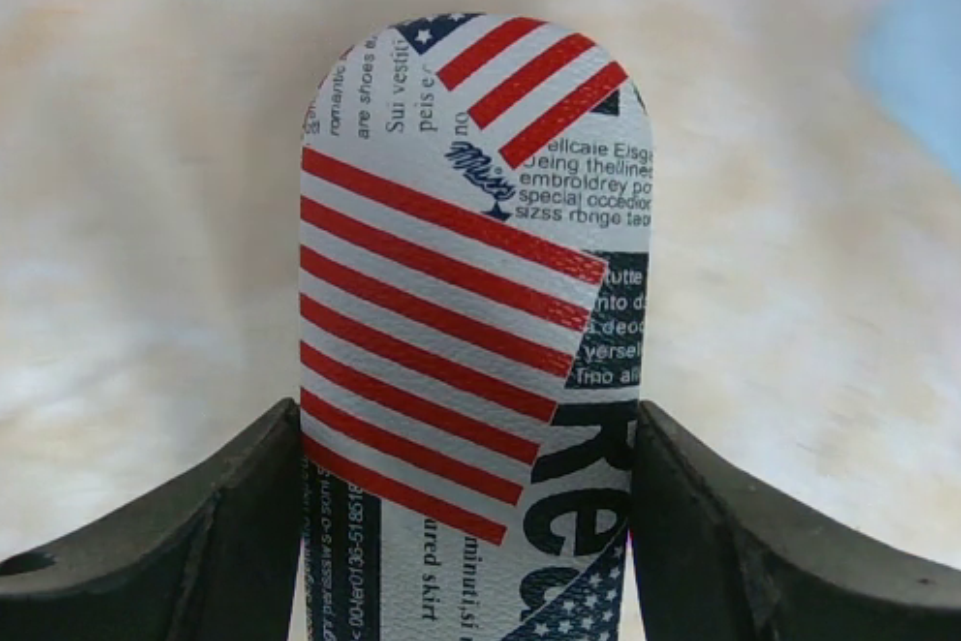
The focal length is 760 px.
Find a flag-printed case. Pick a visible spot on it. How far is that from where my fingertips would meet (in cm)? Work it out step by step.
Where the fingertips would meet: pixel (470, 422), depth ~ 14.9 cm
Flag-printed case: pixel (479, 157), depth ~ 11.8 cm
Forward = object depth - fingertip depth = 11.8 - 14.9 = -3.1 cm
Right of the fingertips ~ 0.1 cm
Down from the fingertips ~ -4.5 cm
Straight-line distance = sqrt(forward**2 + right**2 + down**2) = sqrt((-3.1)**2 + 0.1**2 + (-4.5)**2) = 5.5 cm
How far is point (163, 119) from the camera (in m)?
0.157
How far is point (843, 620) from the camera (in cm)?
6.0
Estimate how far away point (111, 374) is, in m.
0.167
